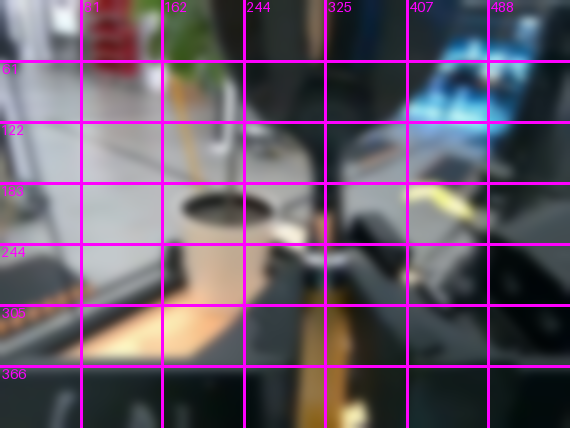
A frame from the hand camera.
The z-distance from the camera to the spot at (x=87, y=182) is 305 centimetres.
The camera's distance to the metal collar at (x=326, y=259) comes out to 10 centimetres.
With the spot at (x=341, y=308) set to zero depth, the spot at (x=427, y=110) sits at 572 centimetres.
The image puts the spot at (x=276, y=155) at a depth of 430 centimetres.
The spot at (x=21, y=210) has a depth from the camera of 246 centimetres.
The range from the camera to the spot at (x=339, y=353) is 10 centimetres.
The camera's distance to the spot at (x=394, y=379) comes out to 6 centimetres.
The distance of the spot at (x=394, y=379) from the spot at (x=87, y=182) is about 340 centimetres.
